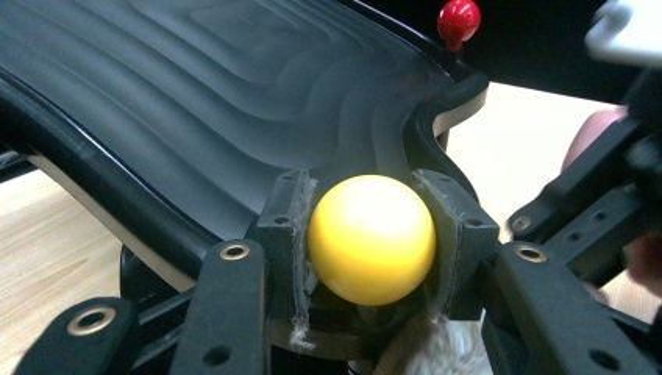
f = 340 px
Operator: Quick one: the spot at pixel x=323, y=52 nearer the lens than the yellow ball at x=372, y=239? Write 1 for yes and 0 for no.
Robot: 0
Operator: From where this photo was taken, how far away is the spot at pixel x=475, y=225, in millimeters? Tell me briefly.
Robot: The spot at pixel x=475, y=225 sits about 75 mm away.
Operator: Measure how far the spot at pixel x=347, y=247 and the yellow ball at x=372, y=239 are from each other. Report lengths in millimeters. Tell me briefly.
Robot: That's roughly 6 mm.
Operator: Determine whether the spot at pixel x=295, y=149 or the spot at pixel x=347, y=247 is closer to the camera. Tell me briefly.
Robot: The spot at pixel x=347, y=247 is in front.
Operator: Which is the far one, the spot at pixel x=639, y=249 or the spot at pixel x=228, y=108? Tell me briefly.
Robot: Looks like the spot at pixel x=228, y=108.
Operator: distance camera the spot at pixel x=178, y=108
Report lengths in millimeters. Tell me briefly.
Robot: Looks like 173 mm.
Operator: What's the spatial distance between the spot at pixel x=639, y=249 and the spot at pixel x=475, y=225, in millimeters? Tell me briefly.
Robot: Straight line: 92 mm.
